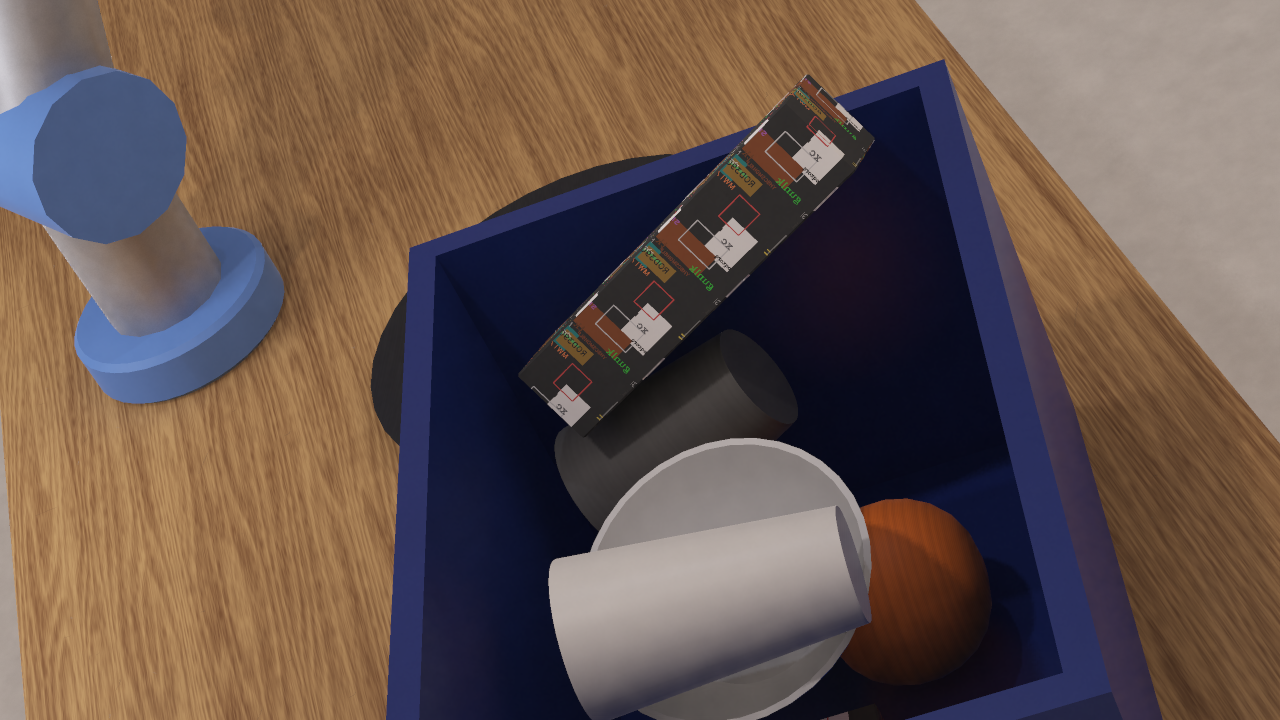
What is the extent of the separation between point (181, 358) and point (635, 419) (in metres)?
0.483

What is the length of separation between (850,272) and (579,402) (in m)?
0.147

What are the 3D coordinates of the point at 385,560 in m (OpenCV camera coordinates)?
(-0.139, 0.109, 1.320)

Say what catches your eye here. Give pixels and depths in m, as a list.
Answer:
- box (698, 255): 1.038 m

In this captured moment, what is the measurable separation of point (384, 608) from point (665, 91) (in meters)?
0.434

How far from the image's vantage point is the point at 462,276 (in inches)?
44.07

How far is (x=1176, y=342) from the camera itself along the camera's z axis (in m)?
1.210

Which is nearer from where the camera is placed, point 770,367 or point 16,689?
point 770,367

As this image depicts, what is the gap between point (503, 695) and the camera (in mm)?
997

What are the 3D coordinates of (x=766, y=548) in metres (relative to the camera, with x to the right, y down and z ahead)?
(0.049, 0.072, 0.931)

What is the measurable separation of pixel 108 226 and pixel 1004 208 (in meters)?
0.525

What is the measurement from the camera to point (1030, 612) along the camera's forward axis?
1112 millimetres

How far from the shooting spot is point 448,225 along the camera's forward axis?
5.055 feet

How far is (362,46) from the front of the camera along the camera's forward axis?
175.8cm

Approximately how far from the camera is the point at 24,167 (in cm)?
140.1

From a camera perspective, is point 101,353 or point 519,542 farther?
point 101,353

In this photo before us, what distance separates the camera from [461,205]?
5.092 feet

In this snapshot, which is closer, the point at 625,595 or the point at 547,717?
the point at 625,595
